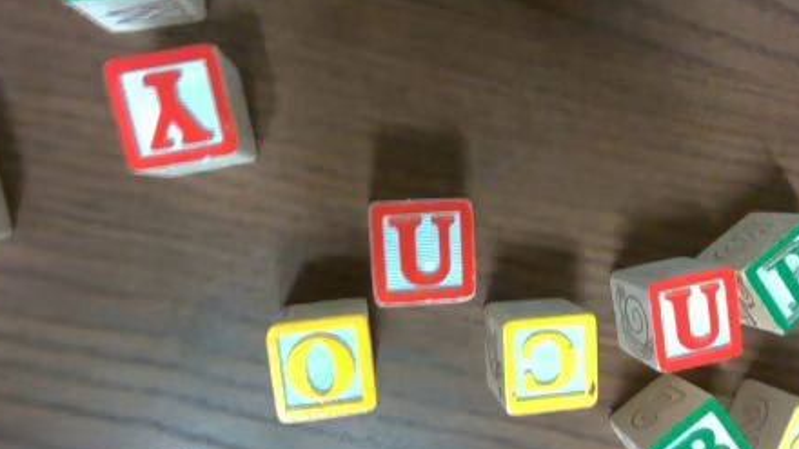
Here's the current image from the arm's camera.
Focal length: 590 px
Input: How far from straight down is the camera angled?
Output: 4 degrees
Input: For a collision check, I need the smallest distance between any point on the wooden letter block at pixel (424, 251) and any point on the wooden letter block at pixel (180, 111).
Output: 3.7 cm
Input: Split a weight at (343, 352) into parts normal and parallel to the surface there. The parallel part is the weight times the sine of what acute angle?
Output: 1 degree
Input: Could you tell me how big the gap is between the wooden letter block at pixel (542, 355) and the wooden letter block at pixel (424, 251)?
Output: 1.2 cm
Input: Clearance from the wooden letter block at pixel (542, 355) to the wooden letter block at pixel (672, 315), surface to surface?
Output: 1.7 cm
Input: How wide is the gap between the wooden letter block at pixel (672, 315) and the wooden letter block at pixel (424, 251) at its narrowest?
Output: 5.5 cm
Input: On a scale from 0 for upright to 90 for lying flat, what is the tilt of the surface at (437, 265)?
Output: 89 degrees
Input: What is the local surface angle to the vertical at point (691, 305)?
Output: 88 degrees
